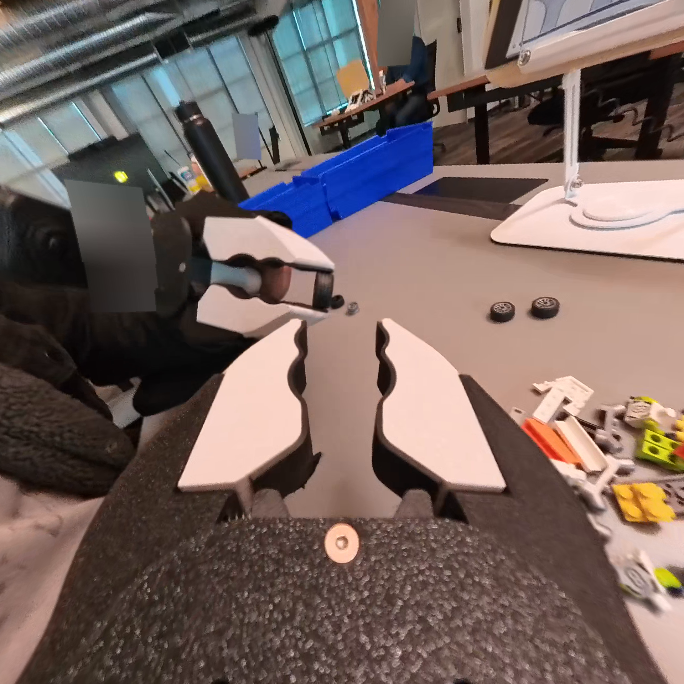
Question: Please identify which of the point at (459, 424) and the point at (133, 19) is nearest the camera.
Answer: In this photo, of the point at (459, 424) and the point at (133, 19), the one closer to the camera is the point at (459, 424).

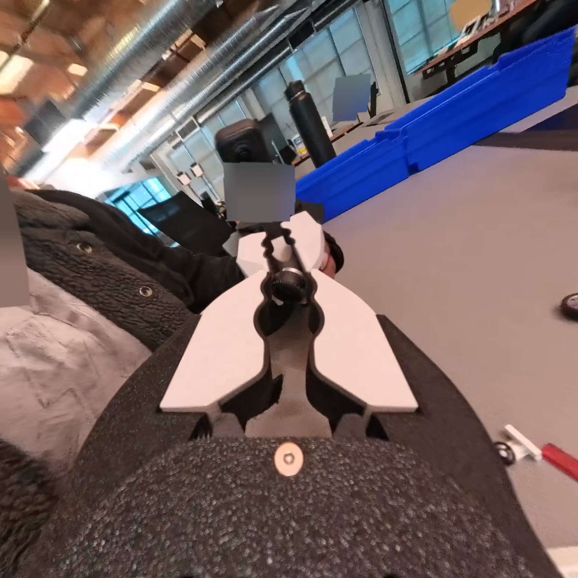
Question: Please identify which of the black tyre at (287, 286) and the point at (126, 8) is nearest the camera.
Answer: In this photo, of the black tyre at (287, 286) and the point at (126, 8), the one closer to the camera is the black tyre at (287, 286).

